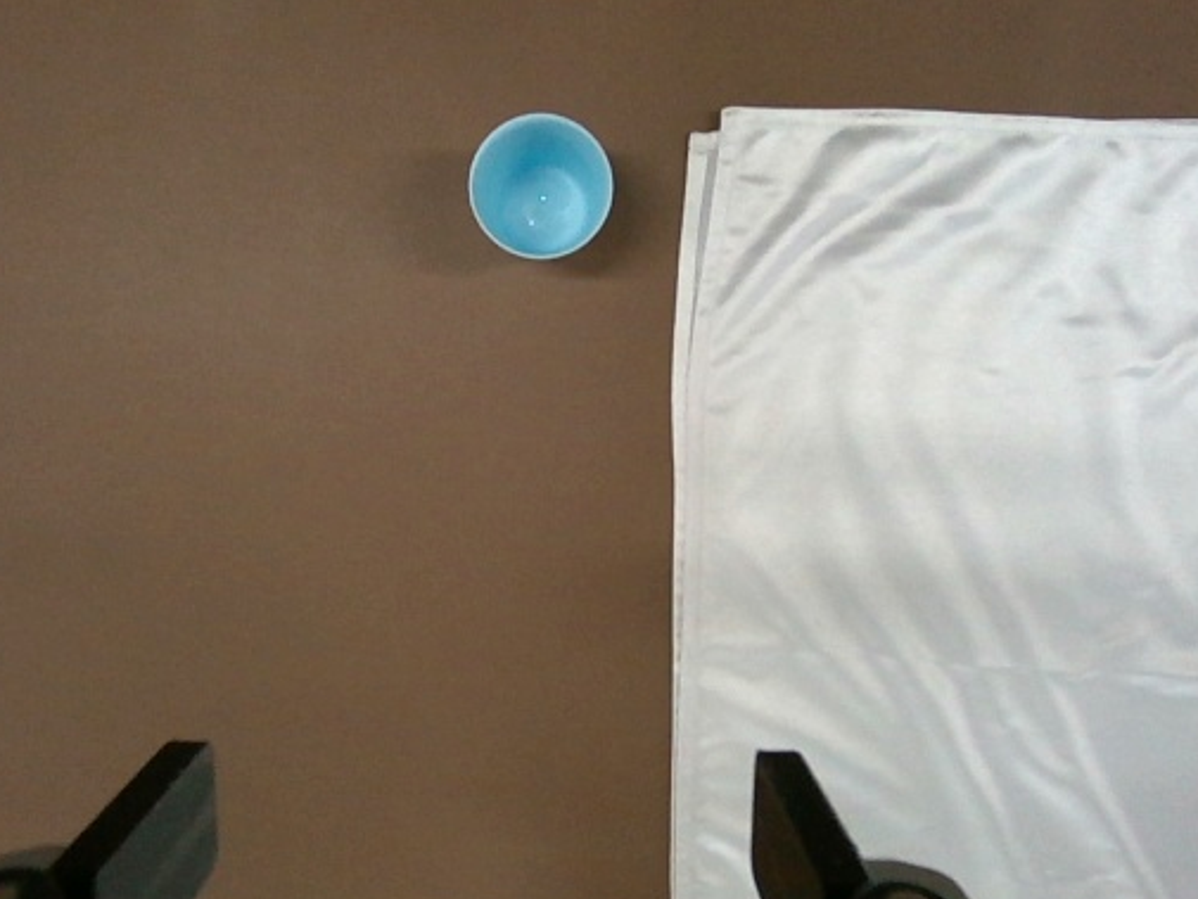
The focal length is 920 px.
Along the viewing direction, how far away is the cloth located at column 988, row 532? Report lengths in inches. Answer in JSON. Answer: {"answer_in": 23.0}
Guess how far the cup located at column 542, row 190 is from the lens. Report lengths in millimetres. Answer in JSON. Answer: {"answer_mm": 565}
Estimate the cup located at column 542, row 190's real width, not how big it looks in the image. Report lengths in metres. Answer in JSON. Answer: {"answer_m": 0.084}
